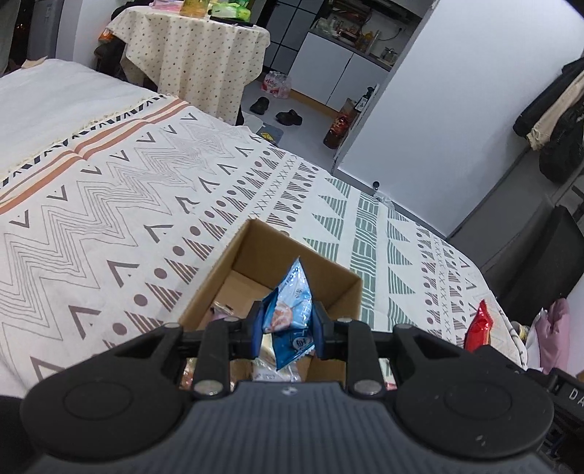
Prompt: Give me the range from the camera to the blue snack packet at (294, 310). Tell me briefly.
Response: Maybe 5.4 inches.

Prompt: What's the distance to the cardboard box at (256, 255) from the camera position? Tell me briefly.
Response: About 13.3 inches from the camera.

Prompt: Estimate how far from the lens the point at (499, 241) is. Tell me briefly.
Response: I'd say 44.8 inches.

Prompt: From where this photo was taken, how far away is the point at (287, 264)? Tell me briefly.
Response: I'd say 13.0 inches.

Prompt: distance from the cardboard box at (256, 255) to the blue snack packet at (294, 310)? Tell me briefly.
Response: Approximately 8.1 inches.

